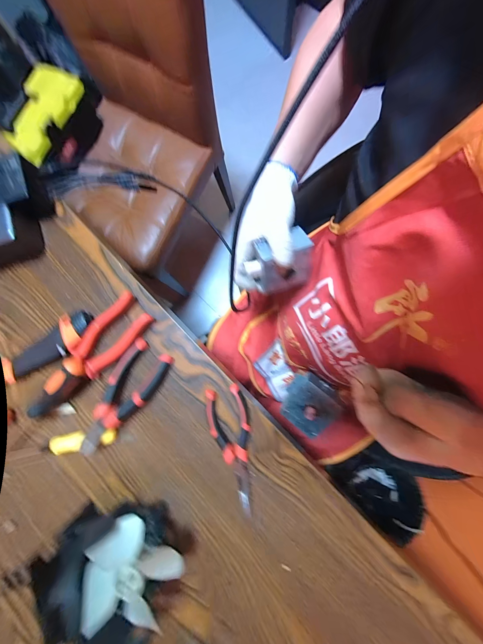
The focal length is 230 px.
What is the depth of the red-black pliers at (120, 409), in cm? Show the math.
Opposite edges: (147, 348), (80, 450)
Actual size across the view: about 16.4 cm
Size in pixels = sqrt((147 - 80)^2 + (450 - 348)^2) = 122 px
Depth = focal length * actual size / size in pixels = 230 * 16.4 / 122 = 30.9 cm
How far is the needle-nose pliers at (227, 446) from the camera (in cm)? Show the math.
Opposite edges: (207, 389), (249, 515)
Actual size across the view: about 17.3 cm
Size in pixels = sqrt((249 - 207)^2 + (515 - 389)^2) = 133 px
Depth = focal length * actual size / size in pixels = 230 * 17.3 / 133 = 29.9 cm
